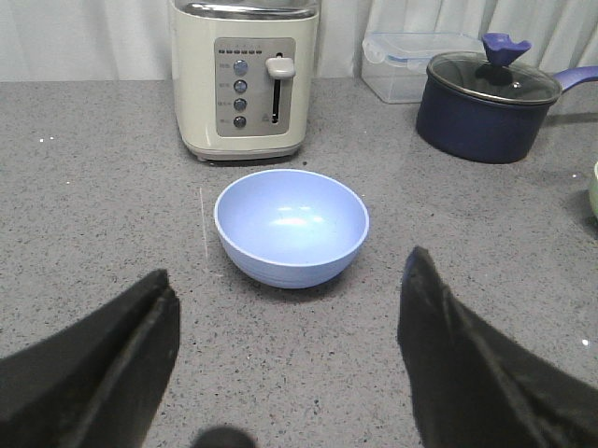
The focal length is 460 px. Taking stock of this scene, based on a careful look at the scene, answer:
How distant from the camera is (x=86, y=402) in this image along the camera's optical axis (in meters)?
0.066

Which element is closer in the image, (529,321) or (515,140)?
(529,321)

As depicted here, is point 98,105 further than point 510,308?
Yes

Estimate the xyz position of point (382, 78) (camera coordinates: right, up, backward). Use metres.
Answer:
(0.130, 0.197, -0.721)

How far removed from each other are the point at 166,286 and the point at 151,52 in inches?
26.62

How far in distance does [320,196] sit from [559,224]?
27.1 centimetres

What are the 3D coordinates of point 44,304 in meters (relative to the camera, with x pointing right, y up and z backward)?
(-0.201, -0.079, -0.367)

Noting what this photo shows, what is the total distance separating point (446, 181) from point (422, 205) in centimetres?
6.6

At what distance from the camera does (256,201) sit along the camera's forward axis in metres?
0.446

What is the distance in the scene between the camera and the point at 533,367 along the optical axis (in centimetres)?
7.7

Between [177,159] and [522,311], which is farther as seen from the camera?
[177,159]

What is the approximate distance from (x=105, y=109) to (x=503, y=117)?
513 mm

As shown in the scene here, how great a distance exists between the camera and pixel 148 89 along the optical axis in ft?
2.279

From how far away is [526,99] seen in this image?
1.789 feet

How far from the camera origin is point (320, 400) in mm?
322

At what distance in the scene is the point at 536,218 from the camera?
51.4cm

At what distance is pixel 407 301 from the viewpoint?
116mm
